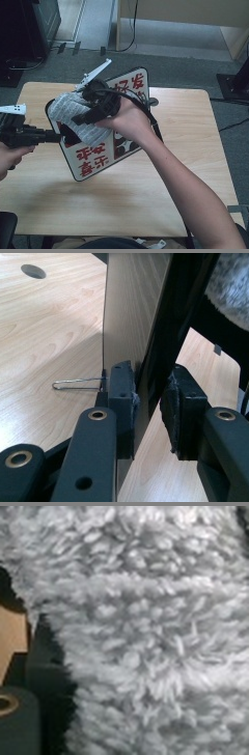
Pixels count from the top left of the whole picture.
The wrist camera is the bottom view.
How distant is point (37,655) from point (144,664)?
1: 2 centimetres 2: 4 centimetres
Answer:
1
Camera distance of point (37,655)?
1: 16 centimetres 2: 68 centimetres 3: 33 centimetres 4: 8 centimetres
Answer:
4
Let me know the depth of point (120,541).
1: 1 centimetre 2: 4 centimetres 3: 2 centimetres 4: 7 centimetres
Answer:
4
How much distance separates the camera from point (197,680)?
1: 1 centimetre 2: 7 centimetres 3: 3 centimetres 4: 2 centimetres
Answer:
2
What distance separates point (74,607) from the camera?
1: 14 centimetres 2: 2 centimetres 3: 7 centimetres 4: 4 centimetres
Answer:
3
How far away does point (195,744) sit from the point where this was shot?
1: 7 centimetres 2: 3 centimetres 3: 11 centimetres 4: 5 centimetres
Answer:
1
